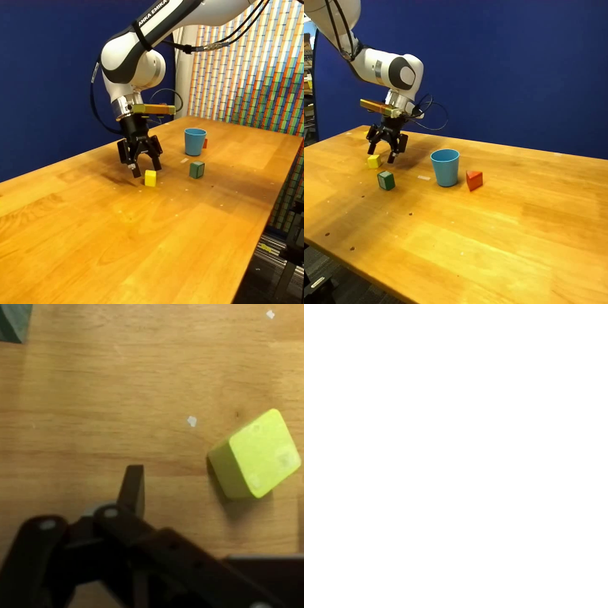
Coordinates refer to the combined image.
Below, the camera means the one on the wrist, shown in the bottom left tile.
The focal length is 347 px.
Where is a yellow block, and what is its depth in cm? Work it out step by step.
Pixel: (263, 452)
Edges: (219, 484), (291, 436)
Span in pixels = √((291 − 219)² + (484 − 436)²) = 87 px
True span ≈ 4.0 cm
Distance from the camera = focal length × true span ÷ span in pixels = 347 × 4.0 ÷ 87 = 16.0 cm
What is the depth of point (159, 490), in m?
0.164
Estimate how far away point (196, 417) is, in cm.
17.3
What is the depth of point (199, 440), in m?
0.171
